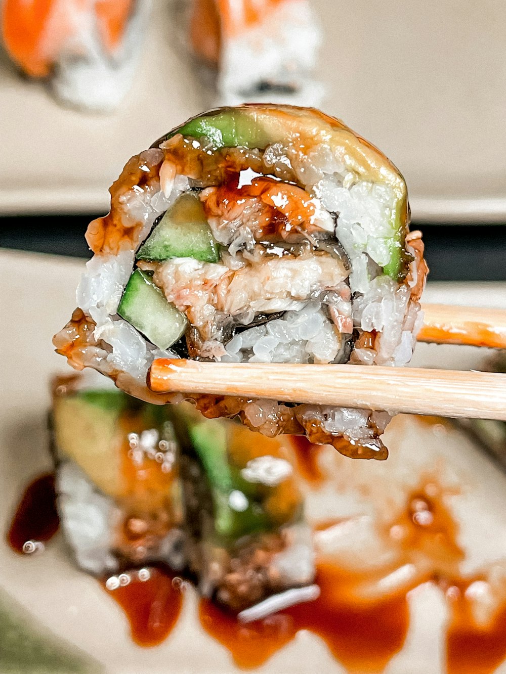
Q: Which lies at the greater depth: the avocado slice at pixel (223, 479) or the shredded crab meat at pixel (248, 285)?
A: The avocado slice, I'd say.
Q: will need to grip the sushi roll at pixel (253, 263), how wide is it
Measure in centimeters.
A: Close to 4.2 cm.
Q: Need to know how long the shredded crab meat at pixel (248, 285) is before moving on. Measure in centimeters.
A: Roughly 2.3 cm at its longest.
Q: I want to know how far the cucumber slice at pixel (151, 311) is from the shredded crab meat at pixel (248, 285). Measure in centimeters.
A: Approximately 1.3 cm.
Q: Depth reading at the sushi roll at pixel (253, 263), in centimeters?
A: Estimated at 11.2 cm.
